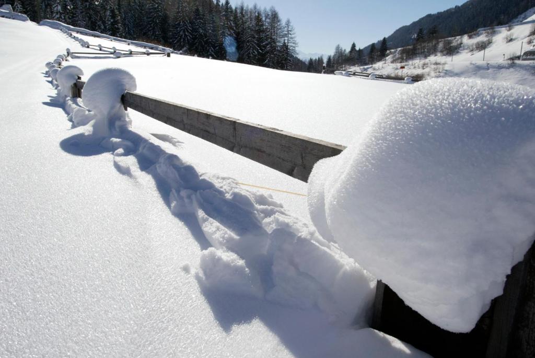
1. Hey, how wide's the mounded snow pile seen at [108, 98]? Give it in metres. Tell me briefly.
Something like 0.64 meters.
